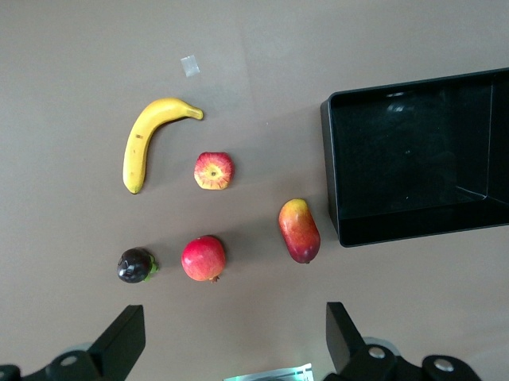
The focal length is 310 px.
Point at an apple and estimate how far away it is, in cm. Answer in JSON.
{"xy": [213, 171], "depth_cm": 50.1}
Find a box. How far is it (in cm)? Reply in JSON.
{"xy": [330, 175], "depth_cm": 50.5}
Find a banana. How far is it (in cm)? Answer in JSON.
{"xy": [147, 139], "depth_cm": 51.6}
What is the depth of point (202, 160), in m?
0.50
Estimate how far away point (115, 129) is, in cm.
53.8
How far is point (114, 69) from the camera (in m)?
0.51
